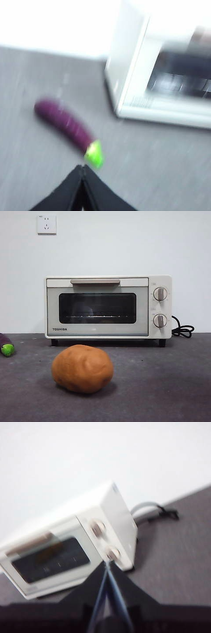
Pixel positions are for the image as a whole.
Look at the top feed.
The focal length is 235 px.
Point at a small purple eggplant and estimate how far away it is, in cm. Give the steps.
Location: (66, 125)
Edges: (66, 137), (80, 121)
Size in the image = sqrt((80 - 66)^2 + (137 - 121)^2) = 21 px
Actual size: about 3.5 cm
Depth = focal length * actual size / size in the image = 235 * 3.5 / 21 = 39.2 cm
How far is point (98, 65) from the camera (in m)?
0.716
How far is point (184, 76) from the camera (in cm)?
40.5
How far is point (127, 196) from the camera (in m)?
0.321
